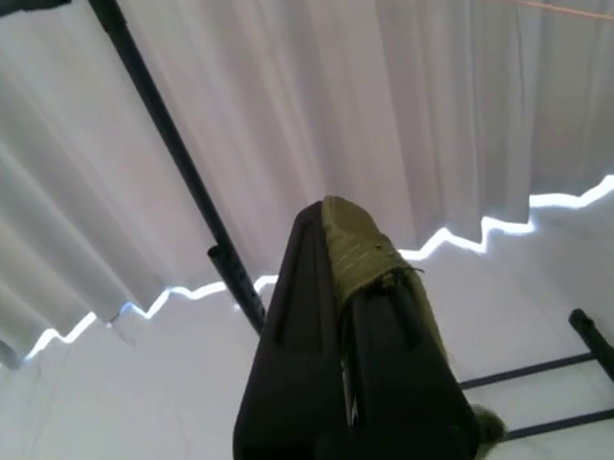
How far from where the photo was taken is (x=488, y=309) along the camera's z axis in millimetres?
1335

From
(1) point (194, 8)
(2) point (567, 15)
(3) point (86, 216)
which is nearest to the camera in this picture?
(1) point (194, 8)

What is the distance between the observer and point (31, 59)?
3.261ft

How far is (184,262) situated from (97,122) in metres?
0.551

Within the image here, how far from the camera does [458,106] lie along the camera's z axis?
1248 mm

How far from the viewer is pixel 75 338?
1635 millimetres

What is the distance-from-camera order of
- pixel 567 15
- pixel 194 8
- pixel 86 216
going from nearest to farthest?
1. pixel 194 8
2. pixel 567 15
3. pixel 86 216

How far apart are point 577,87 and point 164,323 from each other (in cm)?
154.3

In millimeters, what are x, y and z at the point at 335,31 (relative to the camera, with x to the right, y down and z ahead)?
(67, -487, 1070)

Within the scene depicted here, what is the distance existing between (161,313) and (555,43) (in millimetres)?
1535

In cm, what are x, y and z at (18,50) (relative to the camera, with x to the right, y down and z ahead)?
(-67.0, -41.7, 97.6)

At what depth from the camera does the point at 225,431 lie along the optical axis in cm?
122.4

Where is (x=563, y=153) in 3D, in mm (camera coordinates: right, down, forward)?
(807, -242, 1406)

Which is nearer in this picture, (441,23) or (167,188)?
(441,23)

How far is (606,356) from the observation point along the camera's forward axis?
3.663ft

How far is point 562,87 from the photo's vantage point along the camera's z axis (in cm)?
126.0

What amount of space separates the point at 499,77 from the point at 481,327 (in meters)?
0.712

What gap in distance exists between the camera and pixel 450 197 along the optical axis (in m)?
1.458

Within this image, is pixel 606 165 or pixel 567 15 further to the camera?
pixel 606 165

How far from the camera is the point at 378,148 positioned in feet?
4.301

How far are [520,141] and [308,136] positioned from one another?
63.6cm

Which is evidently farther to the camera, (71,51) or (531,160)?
(531,160)

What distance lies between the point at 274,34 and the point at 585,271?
1.135 m
